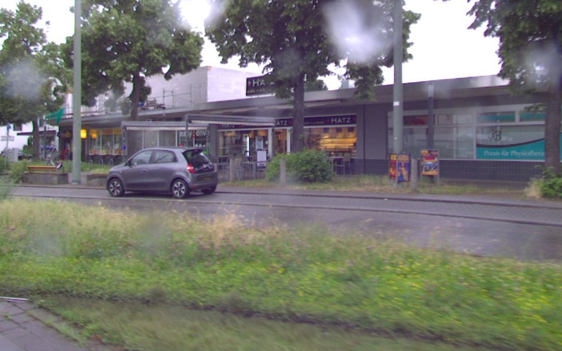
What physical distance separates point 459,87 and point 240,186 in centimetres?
903

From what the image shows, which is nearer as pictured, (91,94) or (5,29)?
(91,94)

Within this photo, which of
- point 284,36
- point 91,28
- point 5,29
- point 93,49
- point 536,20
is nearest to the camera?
point 536,20

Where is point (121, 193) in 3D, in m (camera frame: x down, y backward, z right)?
(0.53, -15.92, -4.97)

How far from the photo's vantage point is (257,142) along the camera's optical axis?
110 feet

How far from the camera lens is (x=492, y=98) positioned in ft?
64.2

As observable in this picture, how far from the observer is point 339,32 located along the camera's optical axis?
16.3 meters

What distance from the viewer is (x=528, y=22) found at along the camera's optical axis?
1129 cm

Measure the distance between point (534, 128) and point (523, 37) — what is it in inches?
324

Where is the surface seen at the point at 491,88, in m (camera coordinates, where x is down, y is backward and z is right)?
(-3.17, -18.65, 7.88)

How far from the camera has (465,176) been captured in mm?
20451

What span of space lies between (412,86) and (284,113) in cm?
859

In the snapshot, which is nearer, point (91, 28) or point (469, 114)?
point (469, 114)

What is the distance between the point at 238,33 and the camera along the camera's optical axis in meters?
20.0

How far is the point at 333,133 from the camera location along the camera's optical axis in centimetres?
3230

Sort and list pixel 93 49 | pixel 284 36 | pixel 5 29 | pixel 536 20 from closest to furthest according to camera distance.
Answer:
pixel 536 20 < pixel 284 36 < pixel 93 49 < pixel 5 29

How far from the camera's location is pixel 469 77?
18.7 m

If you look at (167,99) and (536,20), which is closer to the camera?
(536,20)

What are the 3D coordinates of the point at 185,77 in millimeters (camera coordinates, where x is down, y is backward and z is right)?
(-6180, -32478, -6209)

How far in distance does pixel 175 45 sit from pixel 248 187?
11.2m

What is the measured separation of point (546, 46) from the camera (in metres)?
12.4

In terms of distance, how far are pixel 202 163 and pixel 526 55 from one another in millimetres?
9395

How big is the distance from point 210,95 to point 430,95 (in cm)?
1513
